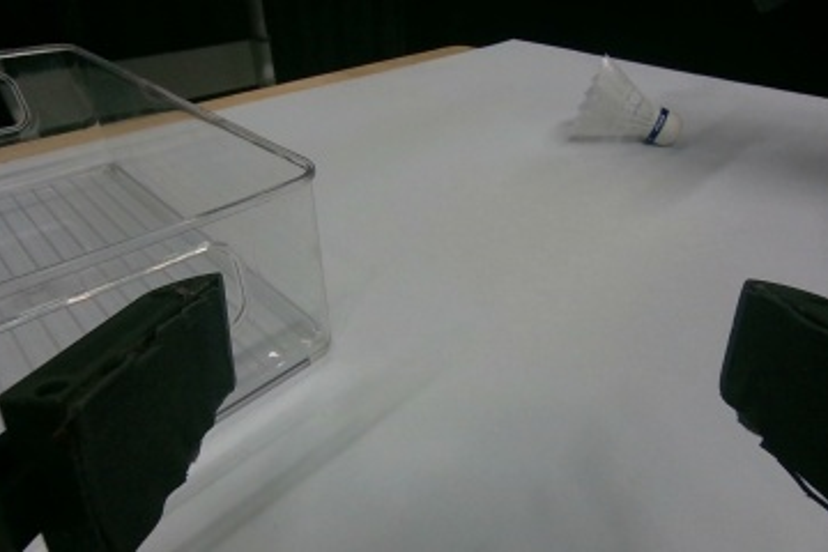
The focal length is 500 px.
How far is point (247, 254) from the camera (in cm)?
15.2
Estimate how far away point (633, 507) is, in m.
0.155
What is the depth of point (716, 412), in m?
0.184
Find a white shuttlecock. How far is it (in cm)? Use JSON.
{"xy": [617, 111], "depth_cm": 37.5}
